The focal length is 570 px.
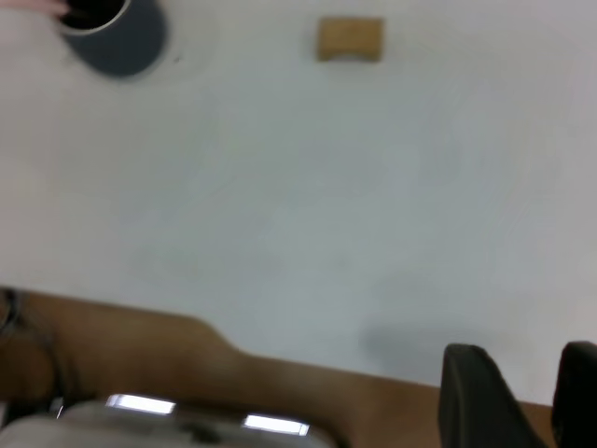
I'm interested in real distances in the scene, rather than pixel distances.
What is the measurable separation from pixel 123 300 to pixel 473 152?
1.147 ft

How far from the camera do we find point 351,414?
0.52 m

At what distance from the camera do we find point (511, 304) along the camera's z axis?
0.50 m

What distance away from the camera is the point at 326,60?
53.8 centimetres

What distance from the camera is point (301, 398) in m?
0.52

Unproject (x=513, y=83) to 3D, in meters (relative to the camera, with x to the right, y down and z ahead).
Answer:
(0.200, -0.132, 0.521)

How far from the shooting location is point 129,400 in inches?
21.24

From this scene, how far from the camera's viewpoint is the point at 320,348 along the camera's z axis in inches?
20.10

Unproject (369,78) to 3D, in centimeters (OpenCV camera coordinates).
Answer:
(7.1, -14.1, 53.3)

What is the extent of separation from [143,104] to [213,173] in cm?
9.7

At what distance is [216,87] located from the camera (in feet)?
1.79

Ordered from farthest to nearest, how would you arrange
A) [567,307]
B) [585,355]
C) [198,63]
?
[198,63], [567,307], [585,355]

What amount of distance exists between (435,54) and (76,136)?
0.35 metres

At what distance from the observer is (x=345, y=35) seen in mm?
514

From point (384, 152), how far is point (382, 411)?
23.5 cm

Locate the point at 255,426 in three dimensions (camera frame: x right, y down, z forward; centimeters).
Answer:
(-3.5, 17.9, 51.7)

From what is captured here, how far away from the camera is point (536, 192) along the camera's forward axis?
1.674ft

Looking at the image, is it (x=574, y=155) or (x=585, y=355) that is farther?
(x=574, y=155)

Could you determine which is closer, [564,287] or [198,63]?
[564,287]

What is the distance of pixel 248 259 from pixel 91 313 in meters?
0.16

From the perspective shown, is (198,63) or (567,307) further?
(198,63)

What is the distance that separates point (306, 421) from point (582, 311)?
262 mm

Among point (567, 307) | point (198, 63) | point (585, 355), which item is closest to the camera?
point (585, 355)
